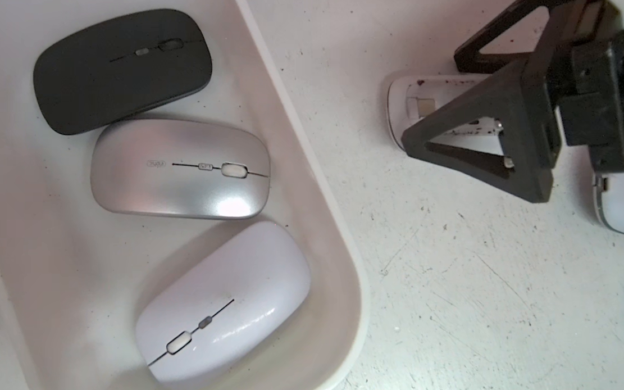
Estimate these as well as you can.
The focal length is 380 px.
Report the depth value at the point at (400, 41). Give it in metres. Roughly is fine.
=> 0.30 meters.
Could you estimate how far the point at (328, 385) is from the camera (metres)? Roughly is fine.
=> 0.19 meters.
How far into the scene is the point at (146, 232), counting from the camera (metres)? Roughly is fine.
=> 0.23 meters.
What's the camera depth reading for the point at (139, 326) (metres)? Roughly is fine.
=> 0.21 meters.
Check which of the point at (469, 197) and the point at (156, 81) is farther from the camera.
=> The point at (469, 197).
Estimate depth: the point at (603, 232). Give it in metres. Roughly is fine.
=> 0.31 meters.
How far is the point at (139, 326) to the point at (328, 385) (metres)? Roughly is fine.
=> 0.11 meters.
